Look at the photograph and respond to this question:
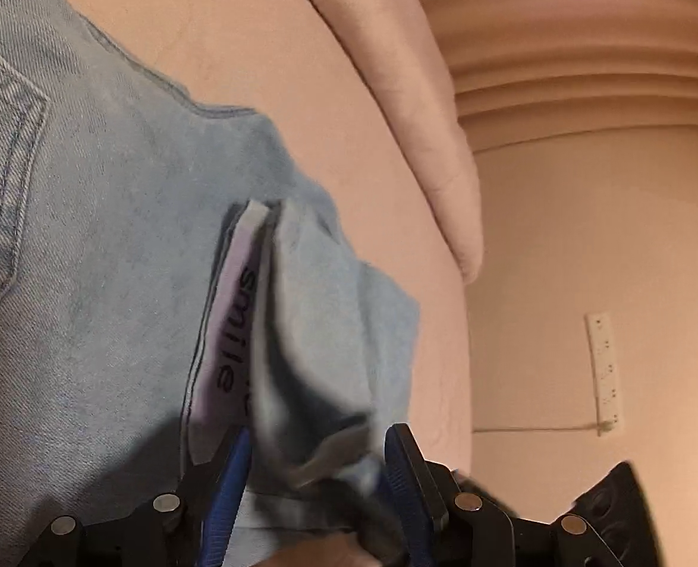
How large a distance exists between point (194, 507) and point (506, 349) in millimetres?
1220

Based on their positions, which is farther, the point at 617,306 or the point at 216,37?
the point at 617,306

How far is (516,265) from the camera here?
4.007 feet

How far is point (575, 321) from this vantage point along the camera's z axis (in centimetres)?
107.3

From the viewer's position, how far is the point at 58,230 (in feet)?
0.280

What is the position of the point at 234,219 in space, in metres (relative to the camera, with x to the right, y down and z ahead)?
(-0.050, -0.030, 0.158)

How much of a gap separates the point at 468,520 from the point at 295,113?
0.280m

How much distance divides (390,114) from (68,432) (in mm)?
549

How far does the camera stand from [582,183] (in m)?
1.209

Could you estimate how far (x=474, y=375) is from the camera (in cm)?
114.6

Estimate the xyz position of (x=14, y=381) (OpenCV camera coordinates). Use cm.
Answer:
(-8.8, 2.2, 6.5)

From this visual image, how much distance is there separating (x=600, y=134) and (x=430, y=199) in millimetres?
1214

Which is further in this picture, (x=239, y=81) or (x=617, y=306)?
(x=617, y=306)

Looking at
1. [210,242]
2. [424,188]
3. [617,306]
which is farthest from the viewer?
[617,306]

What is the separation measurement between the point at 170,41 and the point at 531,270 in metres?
1.279

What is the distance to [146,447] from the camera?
3.94 inches

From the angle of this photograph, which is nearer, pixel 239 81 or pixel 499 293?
pixel 239 81

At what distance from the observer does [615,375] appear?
956 mm

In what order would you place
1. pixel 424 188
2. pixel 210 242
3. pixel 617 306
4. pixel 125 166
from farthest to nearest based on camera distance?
pixel 617 306 > pixel 424 188 > pixel 210 242 > pixel 125 166

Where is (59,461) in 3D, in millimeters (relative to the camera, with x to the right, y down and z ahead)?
(-81, 47, 71)

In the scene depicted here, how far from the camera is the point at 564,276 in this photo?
113.8cm

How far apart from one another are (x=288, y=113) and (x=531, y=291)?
1146mm

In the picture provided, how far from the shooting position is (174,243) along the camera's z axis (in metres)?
0.130
